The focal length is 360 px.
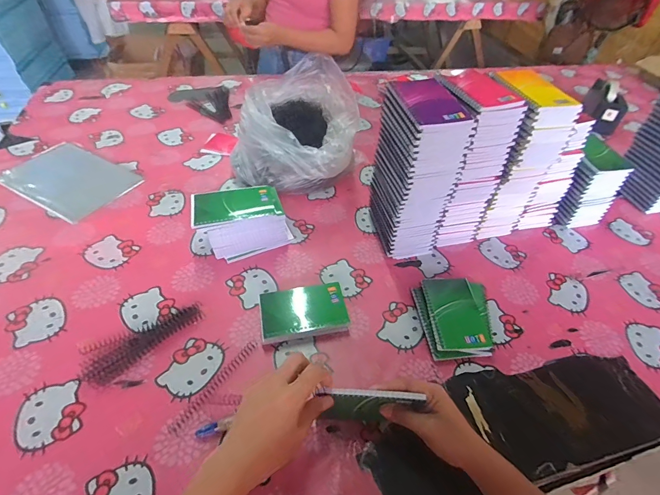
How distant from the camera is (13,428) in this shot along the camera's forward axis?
0.479 m

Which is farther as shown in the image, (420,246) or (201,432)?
(420,246)

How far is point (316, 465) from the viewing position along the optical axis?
460 mm

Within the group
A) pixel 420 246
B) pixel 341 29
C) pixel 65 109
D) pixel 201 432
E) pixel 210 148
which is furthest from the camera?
pixel 341 29

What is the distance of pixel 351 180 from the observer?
0.854 m

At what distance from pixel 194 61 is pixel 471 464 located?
8.344ft

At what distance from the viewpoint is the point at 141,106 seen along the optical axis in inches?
40.25

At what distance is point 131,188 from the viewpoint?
80.8 centimetres

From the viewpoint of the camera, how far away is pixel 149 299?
613mm

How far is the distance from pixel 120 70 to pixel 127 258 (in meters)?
2.001

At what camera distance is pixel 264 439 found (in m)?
0.376

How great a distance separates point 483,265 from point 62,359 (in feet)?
2.301

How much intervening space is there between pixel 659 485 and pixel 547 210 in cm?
127.5

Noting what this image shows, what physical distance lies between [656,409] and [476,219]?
392mm

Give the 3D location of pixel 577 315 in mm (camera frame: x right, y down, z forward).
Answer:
(439, 120, 625)

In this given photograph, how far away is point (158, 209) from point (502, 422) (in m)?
0.714

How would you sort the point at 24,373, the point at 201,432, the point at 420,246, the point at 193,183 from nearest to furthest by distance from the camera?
the point at 201,432
the point at 24,373
the point at 420,246
the point at 193,183

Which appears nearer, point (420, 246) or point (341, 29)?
point (420, 246)

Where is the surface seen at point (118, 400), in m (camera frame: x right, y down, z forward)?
(-0.277, 0.201, 0.504)

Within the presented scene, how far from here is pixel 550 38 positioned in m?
2.237

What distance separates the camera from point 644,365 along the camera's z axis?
0.568m

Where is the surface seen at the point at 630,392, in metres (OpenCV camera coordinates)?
(0.455, 0.219, 0.534)

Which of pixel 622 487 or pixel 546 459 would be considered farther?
pixel 622 487
